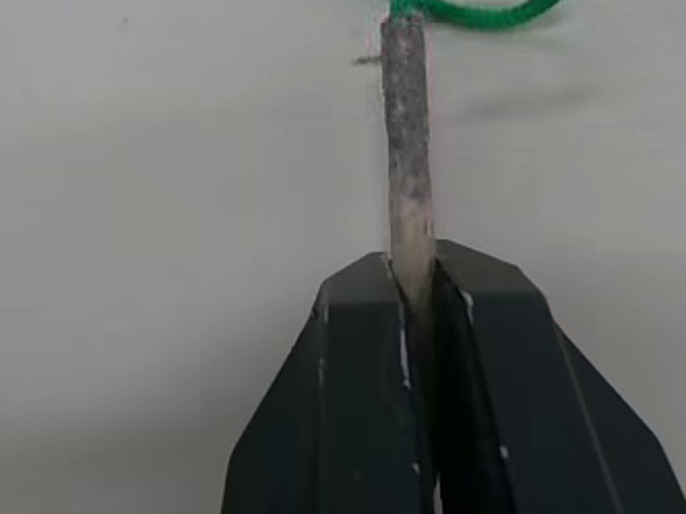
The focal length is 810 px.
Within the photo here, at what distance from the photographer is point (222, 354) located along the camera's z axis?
99 mm

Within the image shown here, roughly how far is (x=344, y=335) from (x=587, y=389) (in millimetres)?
22

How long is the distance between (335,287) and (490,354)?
2.1 centimetres

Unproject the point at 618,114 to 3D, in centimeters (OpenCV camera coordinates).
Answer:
(3.7, -1.9, 10.8)

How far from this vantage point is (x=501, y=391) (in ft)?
0.223

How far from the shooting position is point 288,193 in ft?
0.340

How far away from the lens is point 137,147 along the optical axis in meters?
0.105

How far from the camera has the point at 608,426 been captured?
0.068m

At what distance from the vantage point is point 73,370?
98 mm

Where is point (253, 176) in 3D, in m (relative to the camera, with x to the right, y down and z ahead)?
(-0.012, -0.010, 0.104)

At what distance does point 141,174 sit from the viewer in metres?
0.105

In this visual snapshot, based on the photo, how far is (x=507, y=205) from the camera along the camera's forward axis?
0.340 feet

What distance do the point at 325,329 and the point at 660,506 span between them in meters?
0.032

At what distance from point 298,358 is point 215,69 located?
0.158 feet

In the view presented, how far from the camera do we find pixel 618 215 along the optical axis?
0.105 metres

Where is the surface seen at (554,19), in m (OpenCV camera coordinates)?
(0.029, -0.033, 0.110)

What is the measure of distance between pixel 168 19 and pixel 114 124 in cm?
1.7
